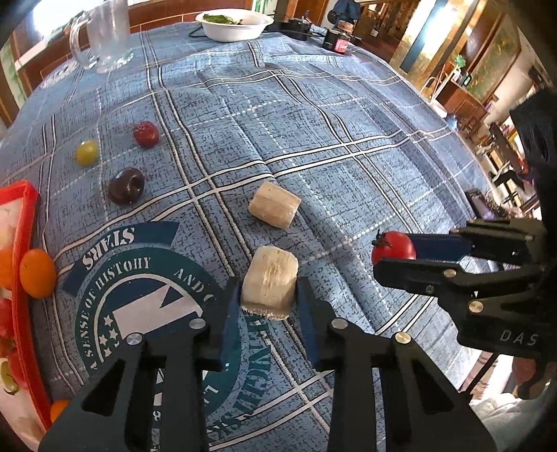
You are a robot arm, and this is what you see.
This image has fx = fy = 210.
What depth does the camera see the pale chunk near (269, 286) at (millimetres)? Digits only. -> 106
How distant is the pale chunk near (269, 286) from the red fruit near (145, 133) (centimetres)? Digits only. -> 15.8
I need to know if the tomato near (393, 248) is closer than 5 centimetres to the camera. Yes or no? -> no
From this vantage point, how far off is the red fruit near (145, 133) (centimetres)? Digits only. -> 14.8
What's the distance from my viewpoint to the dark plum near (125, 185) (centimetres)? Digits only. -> 12.1
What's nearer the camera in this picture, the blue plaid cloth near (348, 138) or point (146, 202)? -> point (146, 202)
